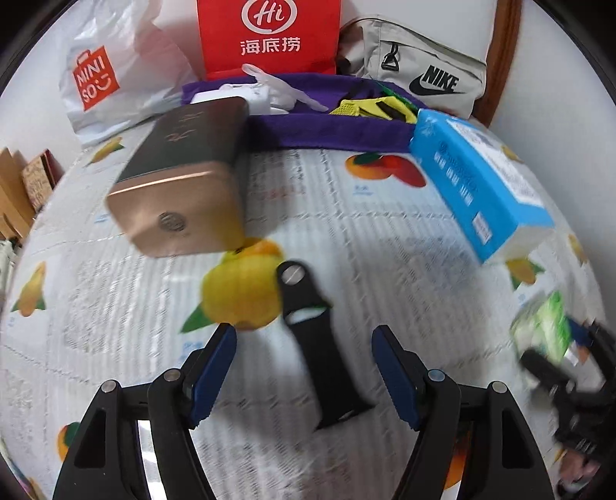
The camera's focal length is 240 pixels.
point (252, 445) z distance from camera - 91 millimetres
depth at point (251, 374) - 110 millimetres
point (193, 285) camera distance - 135 millimetres
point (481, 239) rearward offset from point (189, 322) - 25 millimetres
